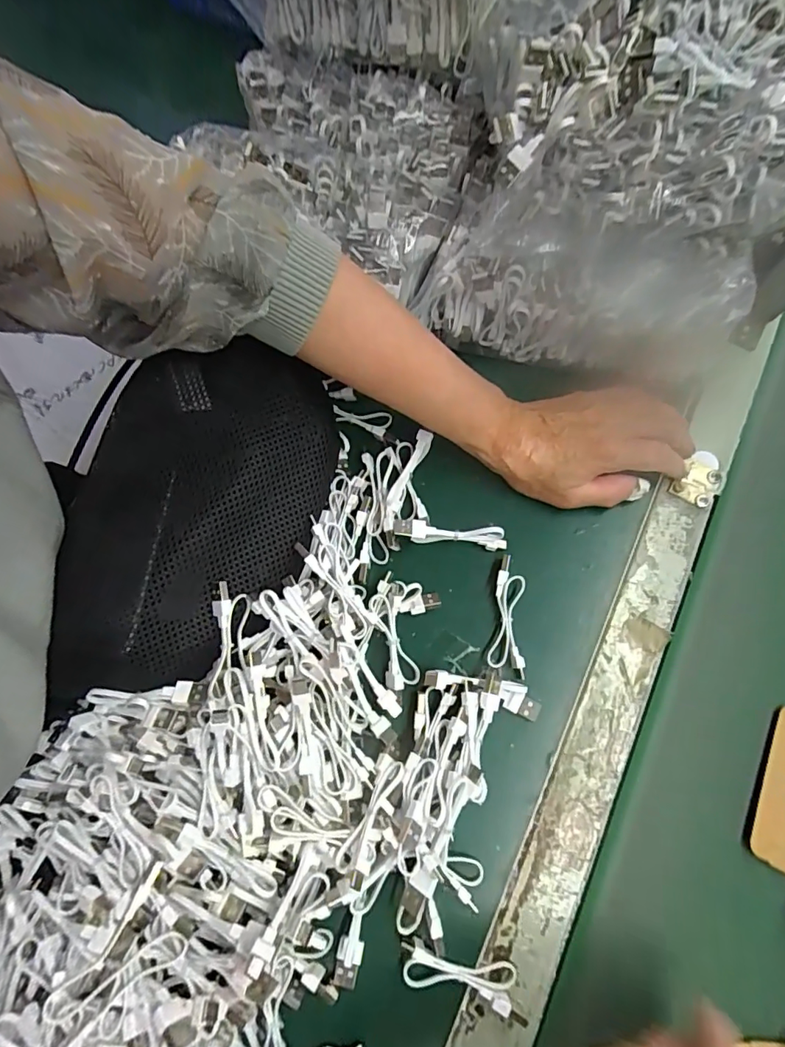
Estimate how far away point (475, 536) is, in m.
0.343
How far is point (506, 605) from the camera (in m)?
0.331
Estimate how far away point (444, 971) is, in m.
0.273
